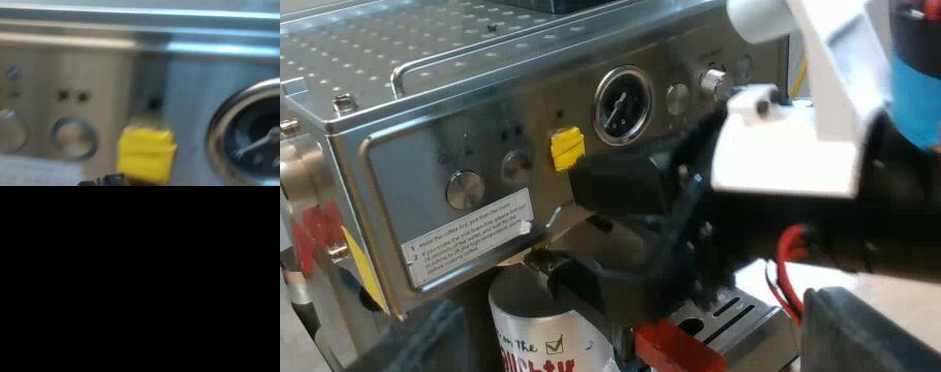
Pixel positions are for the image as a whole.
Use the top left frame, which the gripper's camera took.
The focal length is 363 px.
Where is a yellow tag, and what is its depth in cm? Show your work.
Location: (146, 153)
Edge pixels: (117, 152), (174, 158)
Apparent size = sqrt((174 - 117)**2 + (158 - 152)**2) = 57 px
Actual size ~ 2.2 cm
Distance from the camera = focal length * actual size / apparent size = 363 * 2.2 / 57 = 14.0 cm
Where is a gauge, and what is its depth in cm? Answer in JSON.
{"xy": [252, 141], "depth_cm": 13.4}
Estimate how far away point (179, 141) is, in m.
0.140
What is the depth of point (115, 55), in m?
0.128
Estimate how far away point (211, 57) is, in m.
0.121
